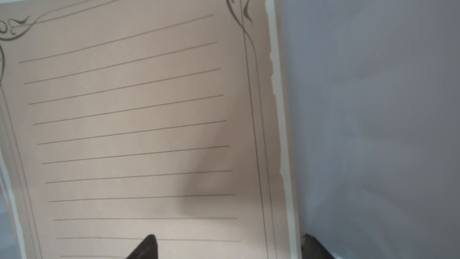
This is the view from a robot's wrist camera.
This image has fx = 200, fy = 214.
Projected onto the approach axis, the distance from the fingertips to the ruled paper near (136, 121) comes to 3.6 centimeters.
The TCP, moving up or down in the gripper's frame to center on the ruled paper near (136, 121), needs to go 4.4 centimeters up.
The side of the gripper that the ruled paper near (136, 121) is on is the left.
